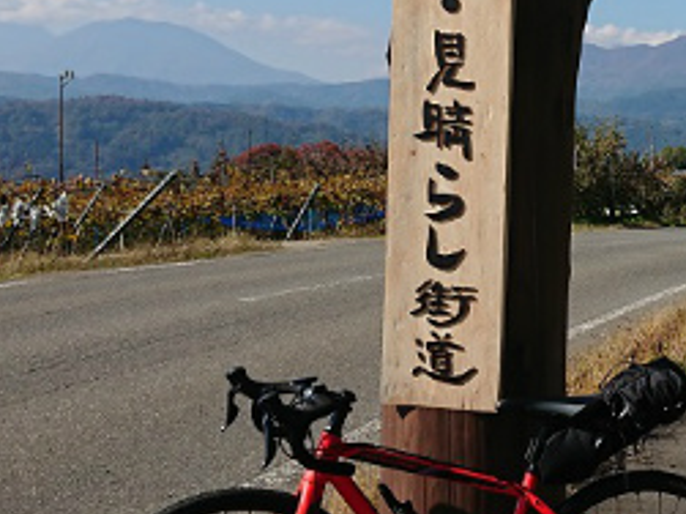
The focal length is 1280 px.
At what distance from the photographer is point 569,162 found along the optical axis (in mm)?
3608

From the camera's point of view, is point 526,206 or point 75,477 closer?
point 526,206

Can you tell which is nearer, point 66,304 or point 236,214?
point 66,304

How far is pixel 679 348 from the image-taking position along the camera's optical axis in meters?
8.54

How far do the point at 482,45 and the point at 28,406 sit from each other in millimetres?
5351

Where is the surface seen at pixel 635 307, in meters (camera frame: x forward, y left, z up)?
(12.28, -2.85, -0.51)

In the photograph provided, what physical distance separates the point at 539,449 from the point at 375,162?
118 ft

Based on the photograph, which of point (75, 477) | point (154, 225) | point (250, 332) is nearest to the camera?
point (75, 477)

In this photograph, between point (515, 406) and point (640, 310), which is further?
point (640, 310)

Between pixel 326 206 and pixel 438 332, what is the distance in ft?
83.5

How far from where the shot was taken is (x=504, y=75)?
330 centimetres

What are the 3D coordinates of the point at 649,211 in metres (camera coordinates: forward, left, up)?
(39.08, -9.54, 1.38)

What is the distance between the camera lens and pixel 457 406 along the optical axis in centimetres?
341

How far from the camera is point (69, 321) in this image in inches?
449

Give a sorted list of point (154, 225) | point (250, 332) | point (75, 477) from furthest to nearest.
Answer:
1. point (154, 225)
2. point (250, 332)
3. point (75, 477)

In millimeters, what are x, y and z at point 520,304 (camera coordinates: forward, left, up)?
(3423, -478, -129)

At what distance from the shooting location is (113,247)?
2140cm

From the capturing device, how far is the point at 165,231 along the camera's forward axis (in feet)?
76.8

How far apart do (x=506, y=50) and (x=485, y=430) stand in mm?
1013

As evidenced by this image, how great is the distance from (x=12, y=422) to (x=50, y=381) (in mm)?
1189

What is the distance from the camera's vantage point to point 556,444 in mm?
3289

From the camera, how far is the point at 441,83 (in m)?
3.36

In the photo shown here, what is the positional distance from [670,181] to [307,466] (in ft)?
129
